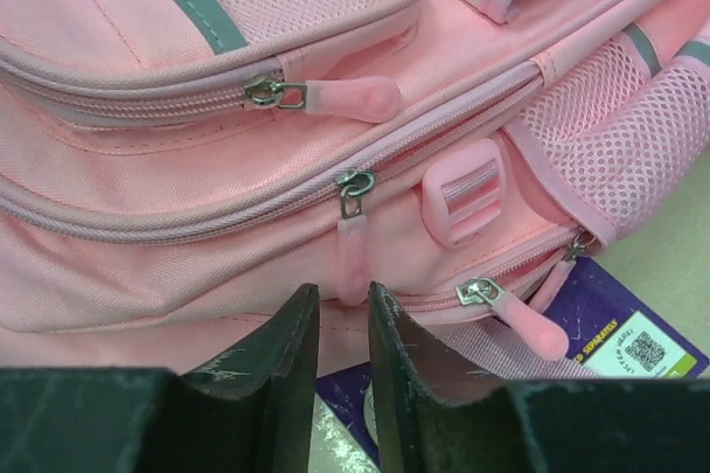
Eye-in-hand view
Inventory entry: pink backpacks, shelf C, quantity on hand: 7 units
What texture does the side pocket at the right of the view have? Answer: It has an open mesh texture with many small holes.
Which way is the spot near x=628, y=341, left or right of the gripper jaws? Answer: Right.
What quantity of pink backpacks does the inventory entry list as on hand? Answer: 7 units
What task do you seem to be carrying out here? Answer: You seem to be working a zipper on a bag, with its pull tab between your gripper fingers.
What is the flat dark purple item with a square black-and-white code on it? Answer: A printed card or tag
